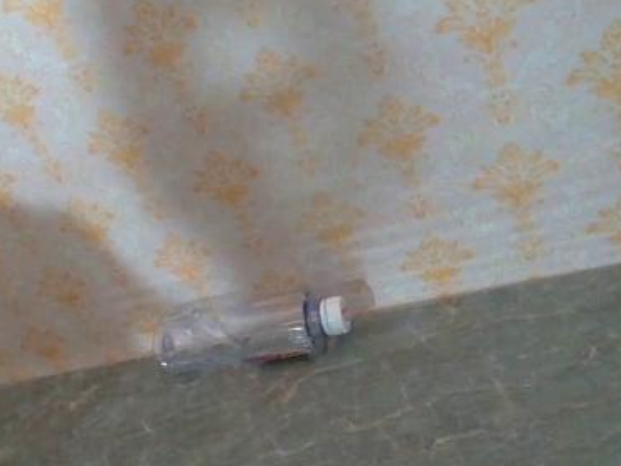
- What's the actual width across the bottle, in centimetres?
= 5.9
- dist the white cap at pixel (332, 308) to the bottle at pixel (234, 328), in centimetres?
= 9.3
